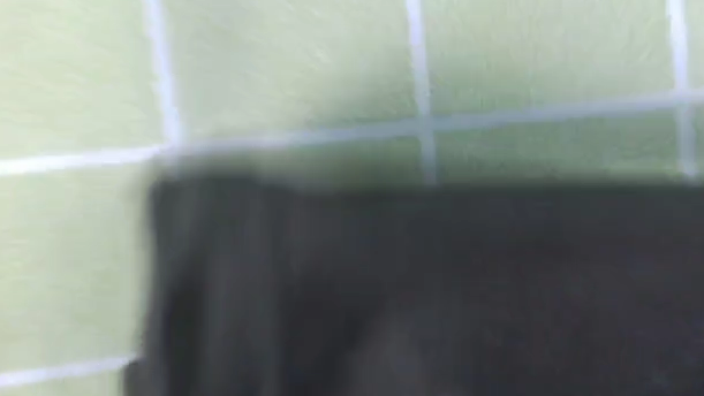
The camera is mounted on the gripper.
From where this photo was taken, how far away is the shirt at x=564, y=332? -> 19.2 cm
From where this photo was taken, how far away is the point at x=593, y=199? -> 19.4 cm
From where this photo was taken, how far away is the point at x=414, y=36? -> 19.8 cm
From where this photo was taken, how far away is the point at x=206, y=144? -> 20.1 cm
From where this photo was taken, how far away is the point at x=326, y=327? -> 19.7 cm
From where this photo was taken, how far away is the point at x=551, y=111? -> 19.7 cm
